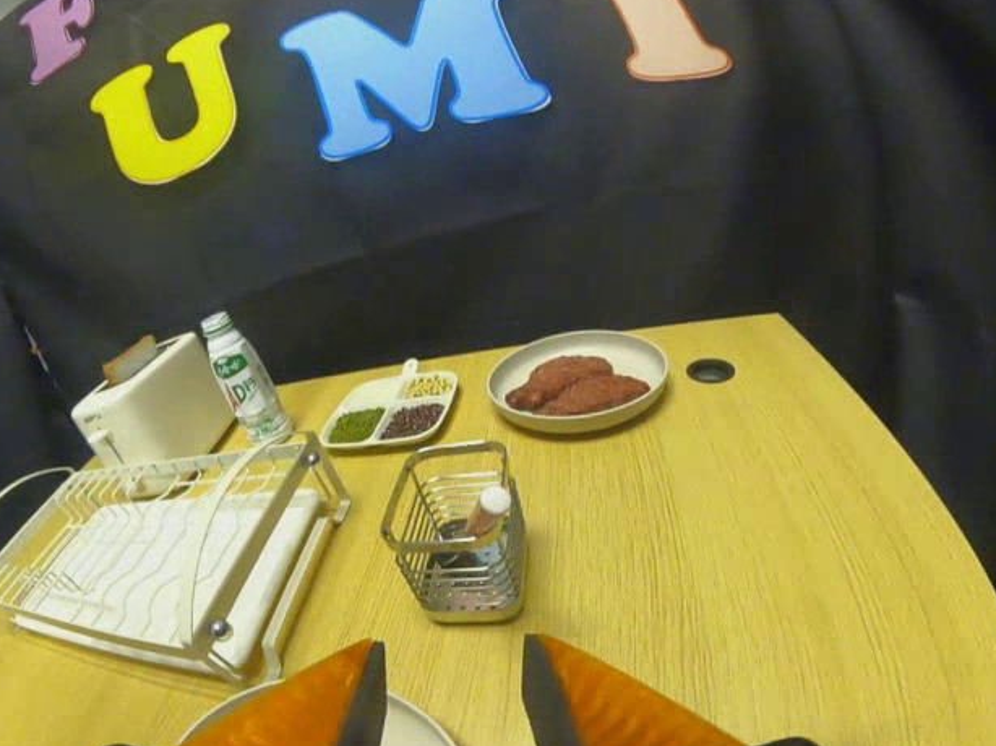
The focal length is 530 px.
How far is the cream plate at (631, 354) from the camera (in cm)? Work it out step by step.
Real span ≈ 20.9 cm
Edges: (489, 392), (668, 372)
Span in the image = √((668 - 489)² + (392 - 372)²) = 180 px
Depth = focal length × real span / span in the image = 530 × 20.9 / 180 = 61.5 cm
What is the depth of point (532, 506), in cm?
44.2
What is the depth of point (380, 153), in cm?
66.6
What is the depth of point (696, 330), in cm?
70.2
